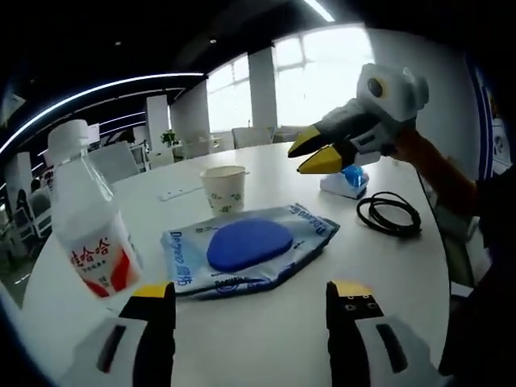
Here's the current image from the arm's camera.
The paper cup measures 5.9 cm across.
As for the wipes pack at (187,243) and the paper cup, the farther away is the paper cup.
